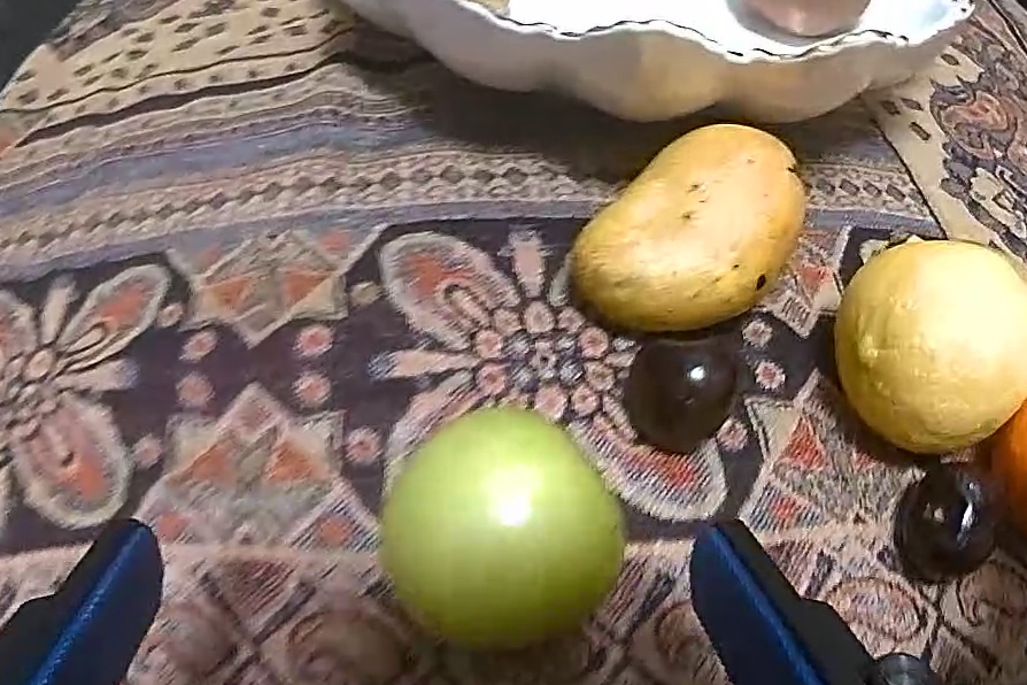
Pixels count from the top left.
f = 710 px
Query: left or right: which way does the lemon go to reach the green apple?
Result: left
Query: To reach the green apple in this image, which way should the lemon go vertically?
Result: down
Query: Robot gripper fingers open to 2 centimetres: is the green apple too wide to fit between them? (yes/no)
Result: yes
